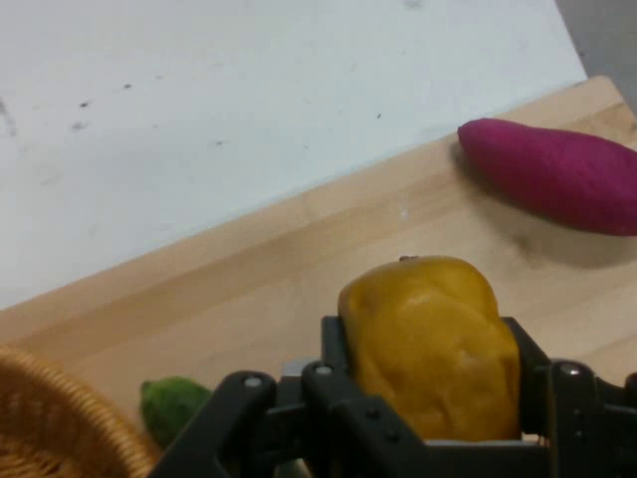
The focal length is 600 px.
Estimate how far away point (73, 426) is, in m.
0.266
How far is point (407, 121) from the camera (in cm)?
36.7
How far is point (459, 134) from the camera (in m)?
0.342
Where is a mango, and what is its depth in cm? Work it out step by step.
Pixel: (430, 344)
Endpoints: (351, 354), (517, 345)
Size in the image = sqrt((517 - 351)^2 + (354 - 345)^2) = 166 px
Real size: about 4.2 cm
Distance = focal length * real size / size in the image = 600 * 4.2 / 166 = 15.2 cm
